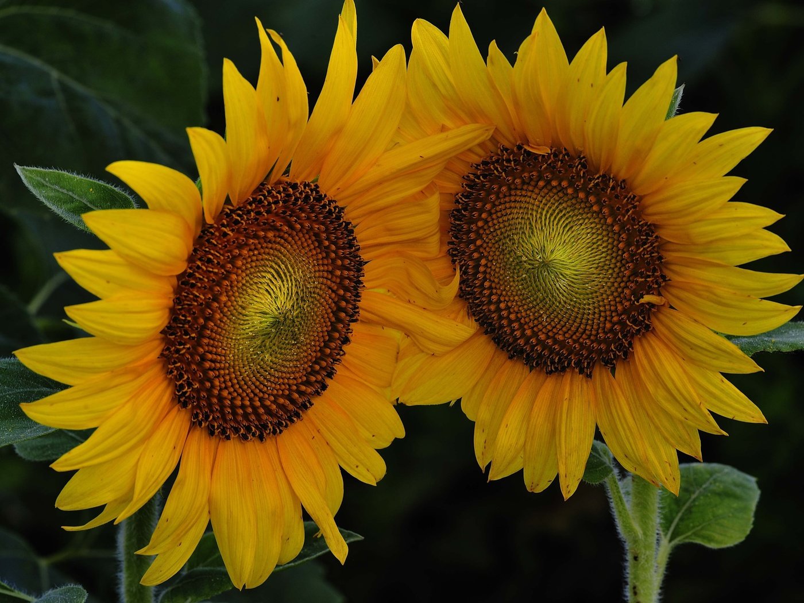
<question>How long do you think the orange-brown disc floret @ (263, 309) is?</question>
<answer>93 millimeters.</answer>
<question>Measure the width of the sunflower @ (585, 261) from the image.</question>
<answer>169 millimeters.</answer>
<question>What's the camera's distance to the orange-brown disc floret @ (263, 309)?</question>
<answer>547 millimeters.</answer>
